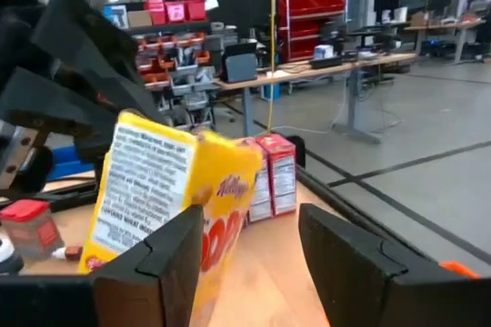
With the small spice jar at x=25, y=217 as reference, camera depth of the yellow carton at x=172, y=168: closer.
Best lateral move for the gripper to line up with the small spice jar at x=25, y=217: left.
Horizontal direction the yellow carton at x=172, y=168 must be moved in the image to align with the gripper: right.
